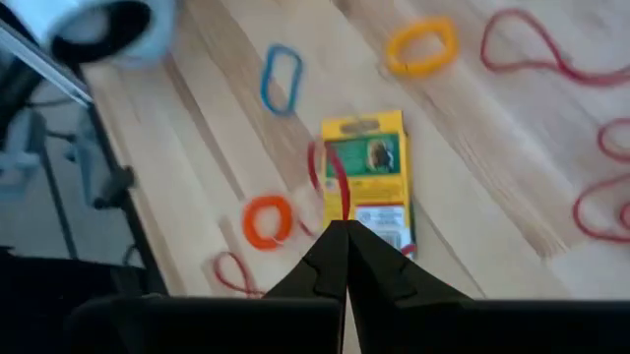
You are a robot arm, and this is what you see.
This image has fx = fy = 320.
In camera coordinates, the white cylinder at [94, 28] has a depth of 0.33m.
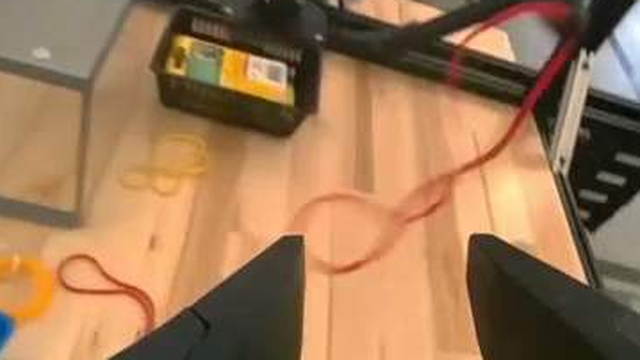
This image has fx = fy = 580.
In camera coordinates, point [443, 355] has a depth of 0.47m.
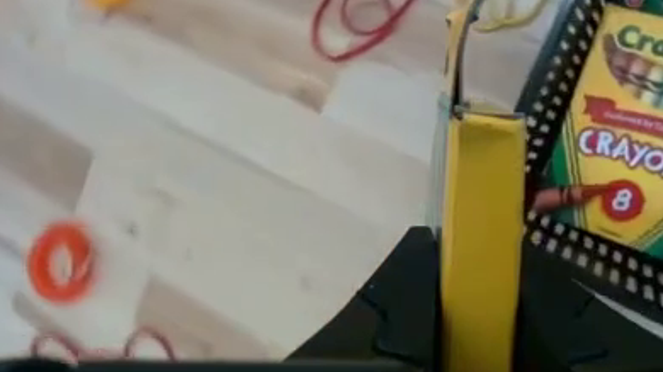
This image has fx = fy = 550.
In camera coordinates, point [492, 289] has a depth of 0.07m.
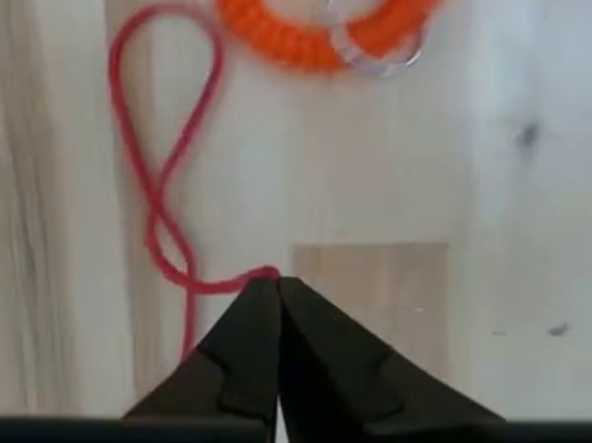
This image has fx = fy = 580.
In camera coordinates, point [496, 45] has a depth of 0.14m.
